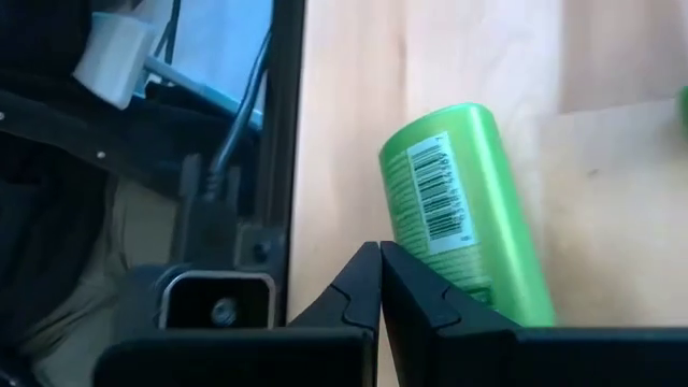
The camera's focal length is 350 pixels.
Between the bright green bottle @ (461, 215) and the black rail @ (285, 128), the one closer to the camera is the bright green bottle.
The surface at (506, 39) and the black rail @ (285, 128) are 9.6 cm apart.
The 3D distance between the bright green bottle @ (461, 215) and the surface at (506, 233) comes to 1.2 cm.
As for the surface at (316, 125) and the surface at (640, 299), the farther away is the surface at (316, 125).
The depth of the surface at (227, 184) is 13.9 cm.
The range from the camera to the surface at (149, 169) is 43.8 cm.
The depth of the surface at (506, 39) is 11.9 cm.
